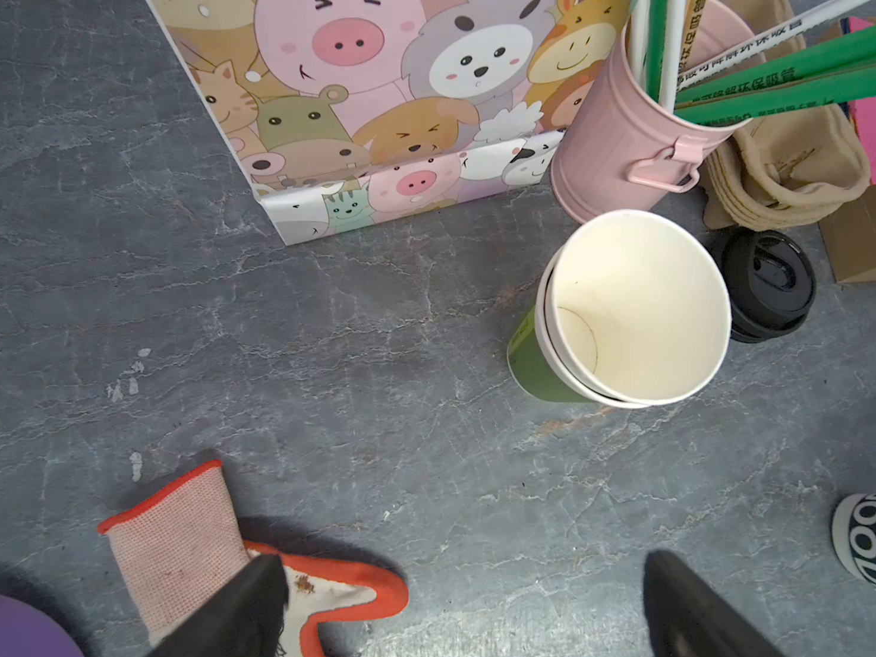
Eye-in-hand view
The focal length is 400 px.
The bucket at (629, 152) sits 10 in from the camera.
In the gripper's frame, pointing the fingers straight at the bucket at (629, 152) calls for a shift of 4 in right and 3 in up.
